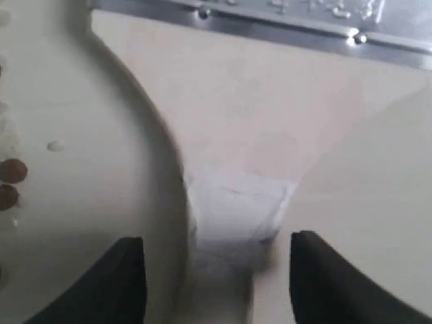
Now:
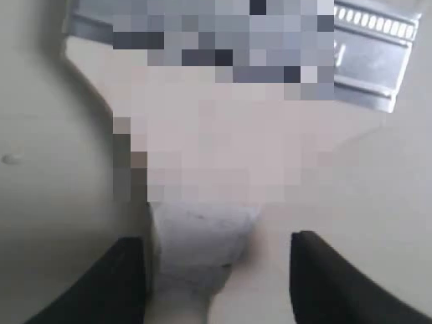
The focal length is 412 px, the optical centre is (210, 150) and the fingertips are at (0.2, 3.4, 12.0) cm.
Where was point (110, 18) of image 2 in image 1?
out of view
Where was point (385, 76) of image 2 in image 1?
[431, 31]
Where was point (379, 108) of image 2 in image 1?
[425, 67]
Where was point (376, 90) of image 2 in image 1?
[421, 47]
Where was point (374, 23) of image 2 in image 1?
out of view
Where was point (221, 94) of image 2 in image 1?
[252, 60]
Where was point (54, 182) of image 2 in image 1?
[97, 166]
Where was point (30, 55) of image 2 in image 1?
[59, 36]
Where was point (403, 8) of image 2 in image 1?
out of view
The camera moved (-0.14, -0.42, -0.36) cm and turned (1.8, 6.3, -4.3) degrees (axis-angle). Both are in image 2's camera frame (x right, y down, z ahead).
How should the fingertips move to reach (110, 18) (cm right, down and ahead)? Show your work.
Same point in image 1: out of view, so can't triangulate
Depth: about 10.5 cm
Right of the camera = (x - centre x) * depth / focal length = (110 - 210) * 10.5 / 412 = -2.5 cm
Down from the camera = (y - centre y) * depth / focal length = (18 - 150) * 10.5 / 412 = -3.4 cm
From the fingertips = (right, down, depth) - fingertips = (-2.5, -3.4, 10.5) - (0.2, 3.4, 12.0) = (-2.7, -6.8, -1.5) cm
Would the fingertips close on that exact spot? no
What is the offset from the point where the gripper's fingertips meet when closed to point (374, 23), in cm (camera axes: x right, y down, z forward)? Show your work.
Same point in image 1: out of view, so can't triangulate
Depth: about 11.2 cm
Right of the camera = (x - centre x) * depth / focal length = (374 - 210) * 11.2 / 412 = 4.5 cm
Down from the camera = (y - centre y) * depth / focal length = (23 - 150) * 11.2 / 412 = -3.5 cm
From the fingertips = (right, down, depth) - fingertips = (4.5, -3.5, 11.2) - (0.2, 3.4, 12.0) = (4.3, -6.9, -0.8) cm
Would the fingertips close on that exact spot? no
